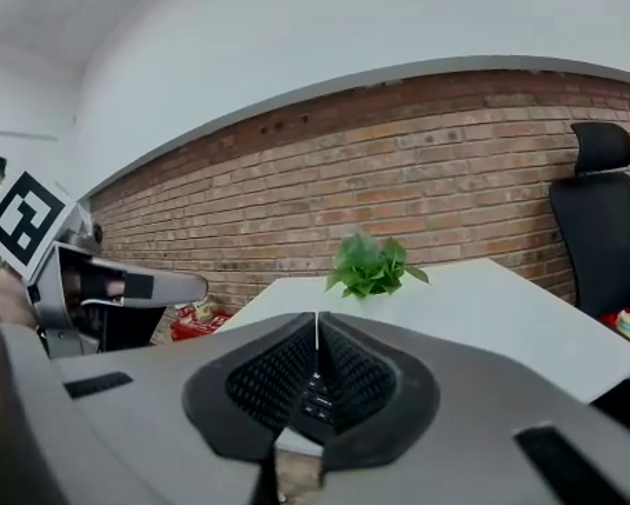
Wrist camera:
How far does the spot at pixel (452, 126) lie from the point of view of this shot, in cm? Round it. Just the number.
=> 55
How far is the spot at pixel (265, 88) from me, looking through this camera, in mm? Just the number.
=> 585
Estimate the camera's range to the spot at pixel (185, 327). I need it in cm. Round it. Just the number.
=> 92
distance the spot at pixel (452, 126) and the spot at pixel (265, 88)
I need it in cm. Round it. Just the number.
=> 67
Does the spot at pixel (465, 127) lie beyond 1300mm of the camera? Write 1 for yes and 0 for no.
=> 0
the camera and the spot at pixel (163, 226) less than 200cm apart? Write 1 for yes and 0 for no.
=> 1
